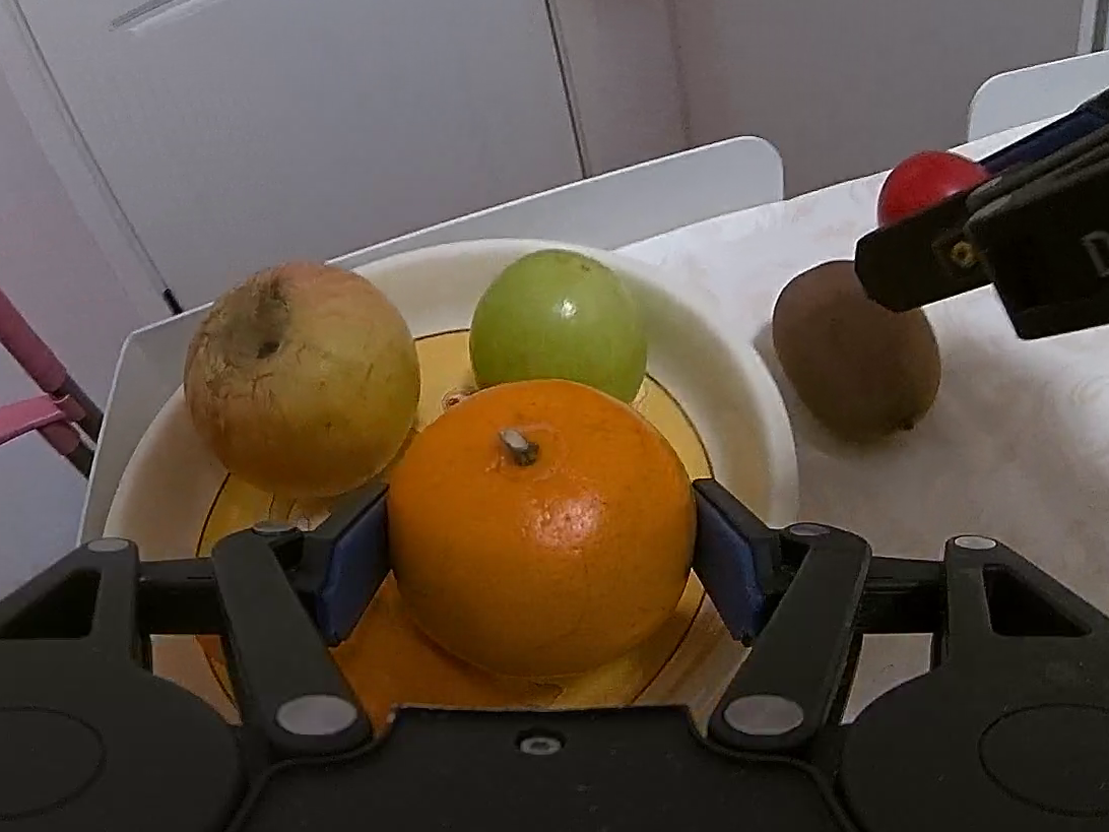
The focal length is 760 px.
> If this photo were flipped top-to-bottom, on which side would the brown kiwi appear, left or right?
(A) left
(B) right
B
> If this photo were mirrored left-to-right, would the brown kiwi appear on the left or right of the brown fruit located at 300,366?
(A) right
(B) left
B
> If this photo were flipped top-to-bottom, on which side would the brown fruit located at 300,366 appear, left or right?
(A) left
(B) right
A
> After exchanging the positions of the orange located at 537,508 and the green apple, would the camera see the green apple as the nearer of the two?
(A) no
(B) yes
B
> Suppose a depth sensor's output is colored so far things are bright and near things are dark. Which of the brown kiwi or the orange located at 537,508 shows up brighter?
(A) the orange
(B) the brown kiwi
B
